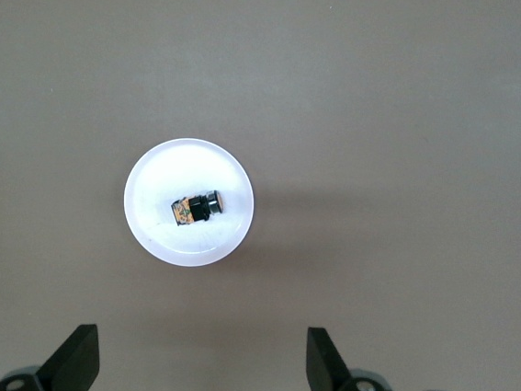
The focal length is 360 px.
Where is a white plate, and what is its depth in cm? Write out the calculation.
Pixel: (178, 168)
Edge pixels: (124, 201), (253, 201)
Apparent size = 253 - 124 = 129 px
Physical size: about 18.5 cm
Distance from the camera = focal length * physical size / apparent size = 360 * 18.5 / 129 = 51.6 cm
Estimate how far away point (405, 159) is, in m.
0.50
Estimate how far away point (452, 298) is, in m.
0.54
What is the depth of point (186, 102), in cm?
49.8
